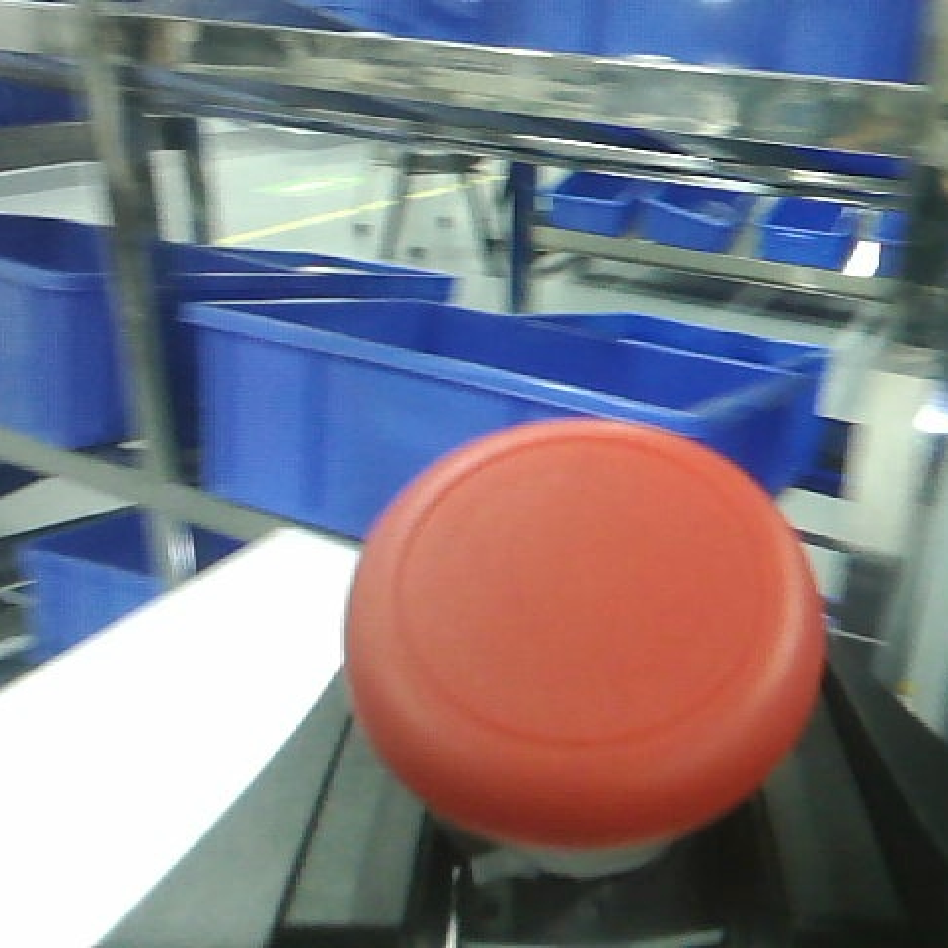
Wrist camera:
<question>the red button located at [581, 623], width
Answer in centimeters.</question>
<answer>It measures about 4 centimeters.</answer>
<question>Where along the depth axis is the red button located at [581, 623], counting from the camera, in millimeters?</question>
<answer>It's about 76 millimeters away.</answer>
